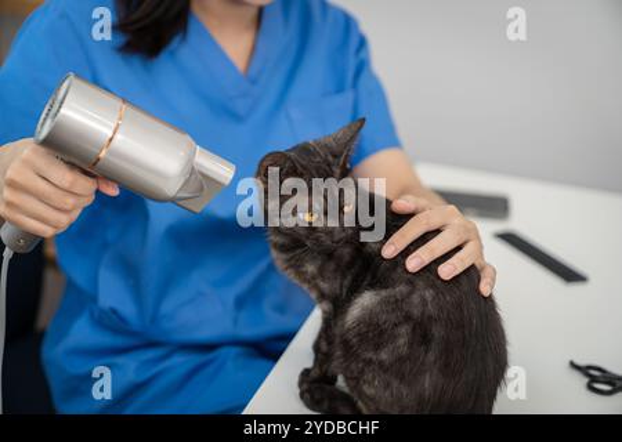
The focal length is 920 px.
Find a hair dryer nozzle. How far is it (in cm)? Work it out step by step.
Location: (205, 181)
Opposite edges: (184, 207), (220, 158)
Span in pixels = sqrt((220 - 184)^2 + (207 - 158)^2) = 61 px
Actual span: about 6.0 cm
Distance = focal length * actual span / span in pixels = 920 * 6.0 / 61 = 90.5 cm
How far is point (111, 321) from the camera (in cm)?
123.7
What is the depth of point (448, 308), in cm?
97.4
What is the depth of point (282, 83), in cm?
129.6
